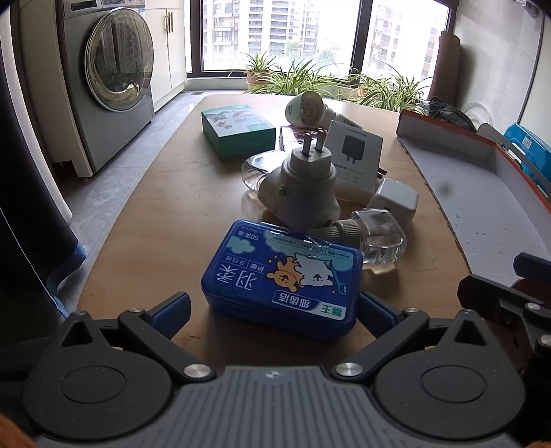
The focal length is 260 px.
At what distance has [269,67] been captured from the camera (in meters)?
1.40

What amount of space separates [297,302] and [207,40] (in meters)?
2.07

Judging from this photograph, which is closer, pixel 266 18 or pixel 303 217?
pixel 303 217

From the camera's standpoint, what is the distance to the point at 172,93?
143.4cm

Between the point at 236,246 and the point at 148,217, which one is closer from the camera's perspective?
the point at 236,246

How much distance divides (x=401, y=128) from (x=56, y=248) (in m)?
0.81

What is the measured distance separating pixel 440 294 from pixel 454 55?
6.126 feet

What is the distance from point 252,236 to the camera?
154 mm

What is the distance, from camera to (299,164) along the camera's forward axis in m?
0.16

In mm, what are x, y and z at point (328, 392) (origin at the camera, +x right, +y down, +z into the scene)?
(13, 37, 52)

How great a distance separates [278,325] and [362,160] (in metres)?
0.16

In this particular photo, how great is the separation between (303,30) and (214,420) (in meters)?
2.02

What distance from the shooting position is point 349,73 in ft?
5.24

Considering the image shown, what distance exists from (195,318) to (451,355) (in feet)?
0.47

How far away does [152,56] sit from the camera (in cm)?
92.7

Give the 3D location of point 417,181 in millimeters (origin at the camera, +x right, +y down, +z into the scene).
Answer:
(184, -69, 289)

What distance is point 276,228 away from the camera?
0.16m

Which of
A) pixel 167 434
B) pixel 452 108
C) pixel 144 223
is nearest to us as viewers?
pixel 167 434

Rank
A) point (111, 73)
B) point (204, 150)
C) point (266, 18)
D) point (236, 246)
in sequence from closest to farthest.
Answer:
point (236, 246) < point (204, 150) < point (111, 73) < point (266, 18)

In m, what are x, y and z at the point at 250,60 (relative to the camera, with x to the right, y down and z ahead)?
(-0.155, -1.119, 1.366)

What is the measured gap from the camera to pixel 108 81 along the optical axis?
2.406 ft

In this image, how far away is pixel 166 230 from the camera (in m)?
0.21

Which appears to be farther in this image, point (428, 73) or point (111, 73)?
point (428, 73)
